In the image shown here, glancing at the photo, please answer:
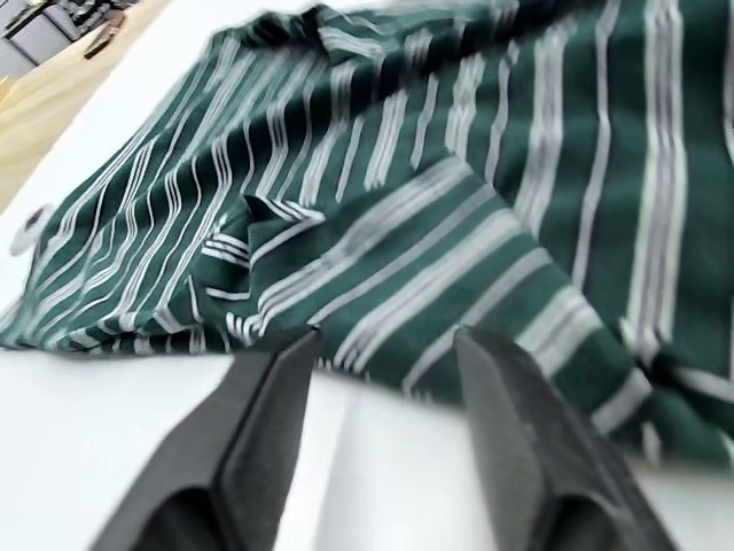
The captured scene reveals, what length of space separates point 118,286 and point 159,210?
0.06m

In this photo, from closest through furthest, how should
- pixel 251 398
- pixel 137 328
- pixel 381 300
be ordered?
pixel 251 398, pixel 381 300, pixel 137 328

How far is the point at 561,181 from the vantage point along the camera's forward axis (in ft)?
0.41

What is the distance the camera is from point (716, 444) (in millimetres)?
83

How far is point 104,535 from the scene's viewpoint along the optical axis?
50mm

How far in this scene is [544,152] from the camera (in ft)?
0.43

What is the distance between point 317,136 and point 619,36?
140 millimetres

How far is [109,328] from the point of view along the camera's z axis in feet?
0.64

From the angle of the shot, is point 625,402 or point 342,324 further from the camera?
point 342,324

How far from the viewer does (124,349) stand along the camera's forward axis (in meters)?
0.20

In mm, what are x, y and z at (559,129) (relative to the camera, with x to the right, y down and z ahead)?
(70, -64, 132)

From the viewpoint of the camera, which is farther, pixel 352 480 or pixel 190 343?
pixel 190 343

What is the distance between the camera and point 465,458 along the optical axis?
10.7 cm

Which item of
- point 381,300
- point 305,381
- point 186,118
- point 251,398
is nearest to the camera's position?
point 251,398

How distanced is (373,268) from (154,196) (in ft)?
0.60

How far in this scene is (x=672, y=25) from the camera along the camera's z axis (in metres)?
0.12

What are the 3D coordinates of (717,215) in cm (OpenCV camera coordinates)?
(10.0, -2.4, 10.0)

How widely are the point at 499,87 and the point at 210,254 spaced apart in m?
0.15

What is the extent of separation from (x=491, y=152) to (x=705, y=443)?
0.378 ft

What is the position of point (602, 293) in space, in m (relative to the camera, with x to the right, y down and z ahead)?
(0.069, -0.001, 0.105)

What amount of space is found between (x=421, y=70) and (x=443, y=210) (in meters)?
0.09

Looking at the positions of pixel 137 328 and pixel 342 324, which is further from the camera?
pixel 137 328

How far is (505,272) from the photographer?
0.12 metres
